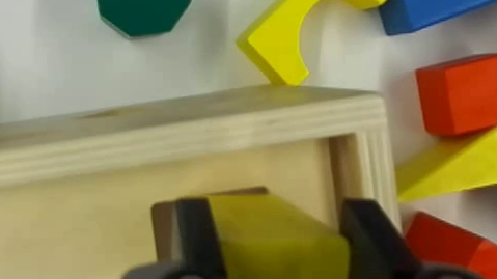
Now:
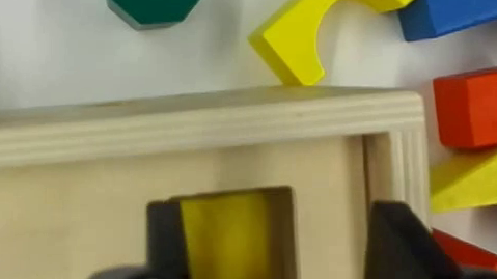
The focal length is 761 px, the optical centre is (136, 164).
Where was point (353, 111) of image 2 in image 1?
[321, 116]
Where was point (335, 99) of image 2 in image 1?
[305, 105]
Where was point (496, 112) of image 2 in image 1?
[475, 99]
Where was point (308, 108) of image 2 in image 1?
[280, 115]
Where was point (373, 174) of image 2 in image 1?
[343, 173]
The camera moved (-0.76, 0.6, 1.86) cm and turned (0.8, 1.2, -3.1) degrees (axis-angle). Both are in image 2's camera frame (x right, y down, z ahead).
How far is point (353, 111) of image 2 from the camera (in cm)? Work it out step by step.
In image 1: (321, 116)
Lens distortion: small
With the camera's turn undone = (321, 116) rotated by (-0.8, -1.2, 3.1) degrees = (306, 136)
Disparity in x = 306 - 353 = -47 px
Pixels from centre = 306 - 136 = 170 px
Depth = (focal length · move right - pixels from centre · move ahead) / disparity = (761 · (-0.76) - 170 · 1.86) / (-47) = (-578.36 - 316.2) / (-47) = -894.56 / (-47) = 19.0 cm
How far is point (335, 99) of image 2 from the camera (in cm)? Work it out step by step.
In image 1: (305, 105)
Lens distortion: small
With the camera's turn undone = (305, 105) rotated by (-0.8, -1.2, 3.1) degrees = (291, 125)
Disparity in x = 291 - 335 = -44 px
Pixels from centre = 291 - 136 = 155 px
Depth = (focal length · move right - pixels from centre · move ahead) / disparity = (761 · (-0.76) - 155 · 1.86) / (-44) = (-578.36 - 288.3) / (-44) = -866.66 / (-44) = 19.7 cm
